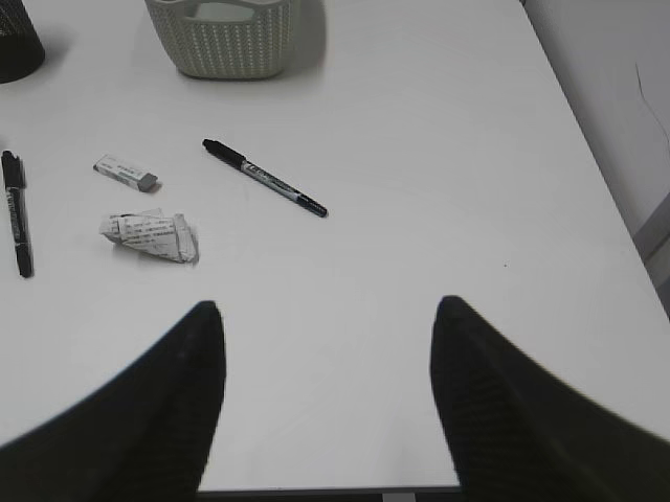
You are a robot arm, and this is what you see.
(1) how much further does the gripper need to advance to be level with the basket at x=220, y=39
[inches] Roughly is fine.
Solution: roughly 17 inches
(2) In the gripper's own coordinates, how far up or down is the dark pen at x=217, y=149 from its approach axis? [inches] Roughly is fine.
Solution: down by 2 inches
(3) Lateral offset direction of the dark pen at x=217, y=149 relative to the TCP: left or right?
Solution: left
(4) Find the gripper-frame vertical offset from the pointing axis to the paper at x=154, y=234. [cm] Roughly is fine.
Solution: down by 9 centimetres
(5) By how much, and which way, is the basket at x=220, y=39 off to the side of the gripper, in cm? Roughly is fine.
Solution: left by 10 centimetres
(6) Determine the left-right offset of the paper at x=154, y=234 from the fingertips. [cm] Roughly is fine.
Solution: left by 13 centimetres
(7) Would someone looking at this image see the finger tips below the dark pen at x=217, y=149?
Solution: yes
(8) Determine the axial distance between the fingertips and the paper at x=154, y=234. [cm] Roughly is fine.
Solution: roughly 25 centimetres
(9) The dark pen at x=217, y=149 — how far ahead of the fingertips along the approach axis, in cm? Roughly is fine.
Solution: roughly 36 centimetres
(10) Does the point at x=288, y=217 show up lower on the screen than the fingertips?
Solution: no
